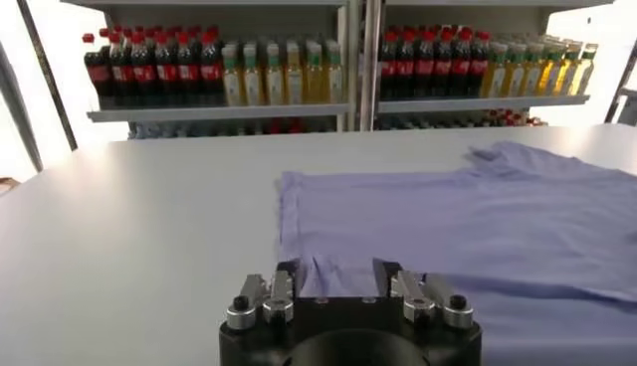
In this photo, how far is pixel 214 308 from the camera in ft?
0.954

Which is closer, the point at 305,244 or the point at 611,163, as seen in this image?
the point at 305,244

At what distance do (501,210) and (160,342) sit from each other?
41.1 cm

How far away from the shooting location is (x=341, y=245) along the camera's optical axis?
0.367 metres

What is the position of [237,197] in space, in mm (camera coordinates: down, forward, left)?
(13, 462, 114)

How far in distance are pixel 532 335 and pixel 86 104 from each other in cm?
133.8

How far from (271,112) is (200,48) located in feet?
1.019

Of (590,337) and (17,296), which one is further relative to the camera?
(17,296)

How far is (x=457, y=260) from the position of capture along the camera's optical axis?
1.140 ft

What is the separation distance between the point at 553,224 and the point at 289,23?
129.5 cm

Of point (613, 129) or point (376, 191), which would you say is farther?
point (613, 129)

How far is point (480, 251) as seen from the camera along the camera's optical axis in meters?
0.360

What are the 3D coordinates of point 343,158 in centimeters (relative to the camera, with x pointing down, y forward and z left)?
(-5.2, 57.6, -4.4)

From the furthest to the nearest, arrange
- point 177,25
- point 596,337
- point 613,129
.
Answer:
point 177,25
point 613,129
point 596,337

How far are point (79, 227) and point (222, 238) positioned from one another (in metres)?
0.182

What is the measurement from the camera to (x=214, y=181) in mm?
500

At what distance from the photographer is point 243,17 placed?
1.340 m

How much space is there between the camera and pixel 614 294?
11.41 inches

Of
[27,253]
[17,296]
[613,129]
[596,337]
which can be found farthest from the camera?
[613,129]

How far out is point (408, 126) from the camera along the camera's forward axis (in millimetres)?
1372

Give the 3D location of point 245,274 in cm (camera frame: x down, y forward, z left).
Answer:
(8.7, 32.8, 7.3)

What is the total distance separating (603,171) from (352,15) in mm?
851

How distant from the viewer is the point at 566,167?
54.9 cm
